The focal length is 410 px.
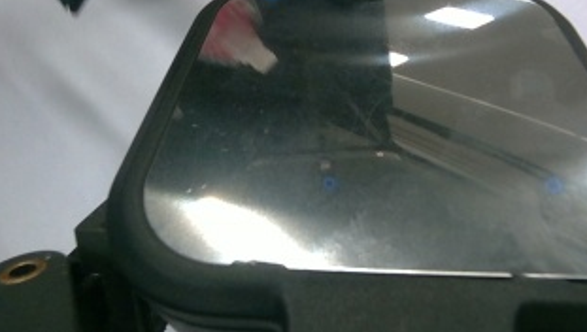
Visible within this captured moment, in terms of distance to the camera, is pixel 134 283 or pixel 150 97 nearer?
pixel 134 283

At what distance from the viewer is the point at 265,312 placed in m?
0.06

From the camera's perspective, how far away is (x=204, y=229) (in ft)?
0.23

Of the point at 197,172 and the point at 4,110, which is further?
the point at 4,110

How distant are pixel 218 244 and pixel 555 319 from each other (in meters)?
0.05

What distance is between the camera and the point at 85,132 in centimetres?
19.0

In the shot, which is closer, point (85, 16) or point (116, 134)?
point (116, 134)

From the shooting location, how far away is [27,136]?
0.628 ft

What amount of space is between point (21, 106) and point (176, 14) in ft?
0.29

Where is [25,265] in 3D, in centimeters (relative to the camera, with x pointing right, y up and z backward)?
(-4.4, -1.6, -7.3)

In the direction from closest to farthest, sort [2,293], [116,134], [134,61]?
1. [2,293]
2. [116,134]
3. [134,61]

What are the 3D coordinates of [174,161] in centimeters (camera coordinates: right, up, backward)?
(-2.2, 0.1, -8.1)

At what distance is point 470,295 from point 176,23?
0.22 m

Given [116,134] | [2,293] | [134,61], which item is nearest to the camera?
[2,293]

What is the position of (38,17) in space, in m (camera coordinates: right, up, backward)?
(-0.141, 0.083, -0.238)

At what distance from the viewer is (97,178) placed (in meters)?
0.18

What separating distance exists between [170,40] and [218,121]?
15.4 cm

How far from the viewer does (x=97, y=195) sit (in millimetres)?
172

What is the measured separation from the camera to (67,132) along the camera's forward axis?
19.1 centimetres

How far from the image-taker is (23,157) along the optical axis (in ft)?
0.61

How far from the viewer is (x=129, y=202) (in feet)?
0.24

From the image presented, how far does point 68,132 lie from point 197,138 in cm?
13.4

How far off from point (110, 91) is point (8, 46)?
0.07m
